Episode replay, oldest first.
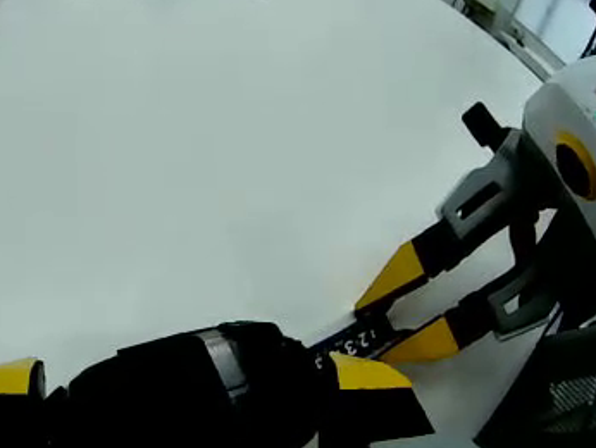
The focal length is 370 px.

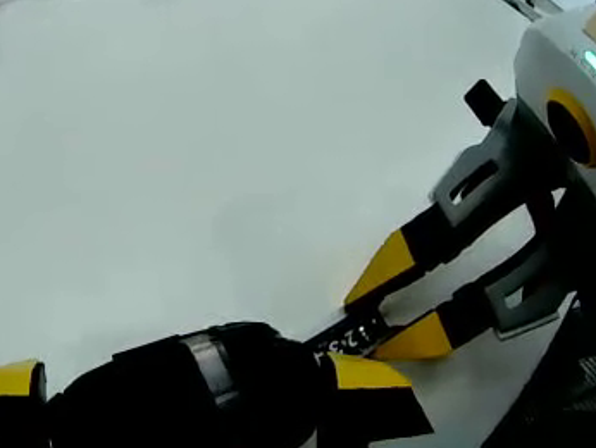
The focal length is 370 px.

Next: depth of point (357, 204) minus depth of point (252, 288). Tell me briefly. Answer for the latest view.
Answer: Approximately 56 millimetres.
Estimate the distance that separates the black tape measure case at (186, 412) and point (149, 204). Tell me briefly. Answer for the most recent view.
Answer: approx 148 millimetres
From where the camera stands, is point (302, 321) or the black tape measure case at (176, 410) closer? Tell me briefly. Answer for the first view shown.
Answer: Pretty sure it's the black tape measure case at (176, 410).
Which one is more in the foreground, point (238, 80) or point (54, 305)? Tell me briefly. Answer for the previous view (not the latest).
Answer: point (54, 305)
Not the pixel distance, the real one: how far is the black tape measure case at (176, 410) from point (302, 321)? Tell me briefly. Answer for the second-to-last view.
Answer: Somewhere around 126 millimetres.
